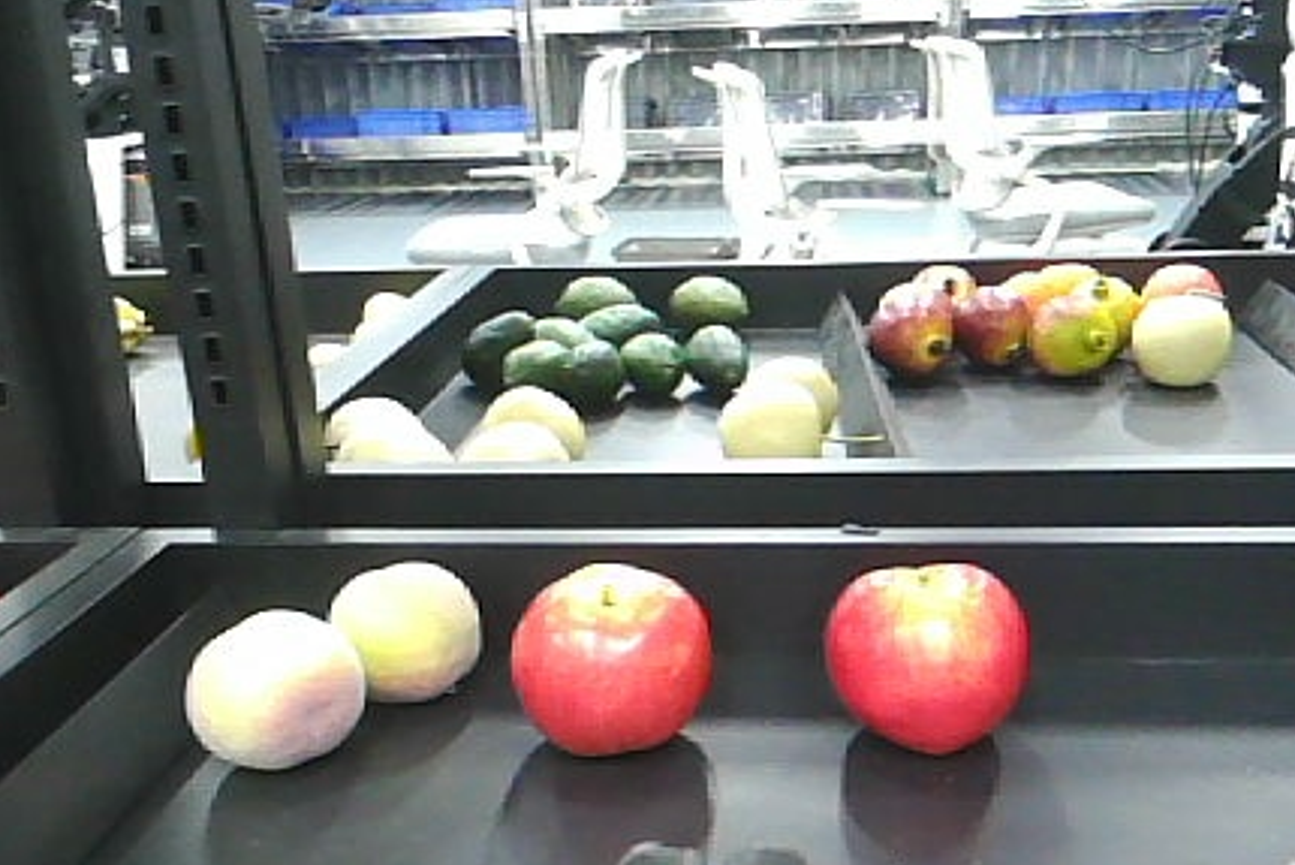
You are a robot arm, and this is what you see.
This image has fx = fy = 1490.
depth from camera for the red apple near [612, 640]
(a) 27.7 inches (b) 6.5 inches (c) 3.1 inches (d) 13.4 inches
a
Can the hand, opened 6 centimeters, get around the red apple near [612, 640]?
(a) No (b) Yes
a
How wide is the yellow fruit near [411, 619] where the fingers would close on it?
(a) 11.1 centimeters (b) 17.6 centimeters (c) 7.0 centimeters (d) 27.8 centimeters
c
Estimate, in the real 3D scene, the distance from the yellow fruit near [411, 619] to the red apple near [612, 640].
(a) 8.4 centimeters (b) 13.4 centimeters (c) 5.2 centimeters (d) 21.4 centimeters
b
